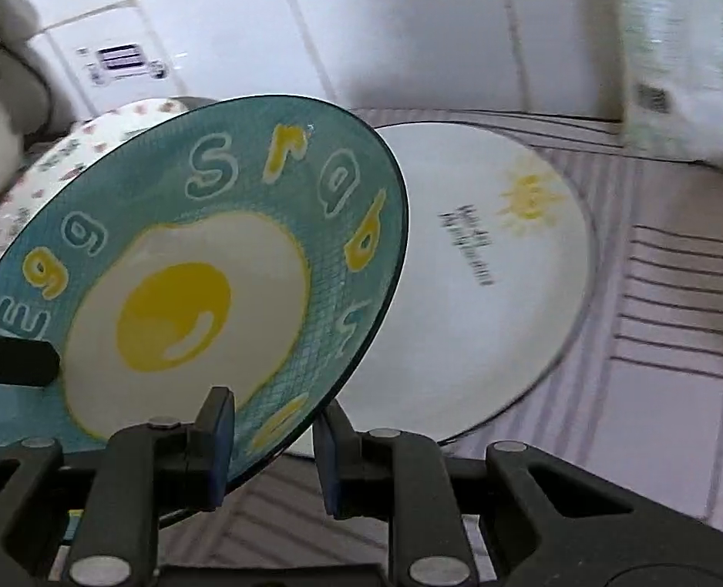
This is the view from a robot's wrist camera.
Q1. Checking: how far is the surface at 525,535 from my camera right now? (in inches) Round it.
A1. about 3 inches

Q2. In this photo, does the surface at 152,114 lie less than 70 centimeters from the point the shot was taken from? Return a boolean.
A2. true

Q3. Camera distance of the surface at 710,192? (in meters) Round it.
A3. about 0.25 meters

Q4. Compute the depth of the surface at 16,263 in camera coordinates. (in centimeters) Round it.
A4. about 21 centimeters

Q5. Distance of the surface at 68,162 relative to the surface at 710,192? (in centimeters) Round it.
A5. about 47 centimeters

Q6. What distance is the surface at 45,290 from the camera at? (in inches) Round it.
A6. about 8 inches

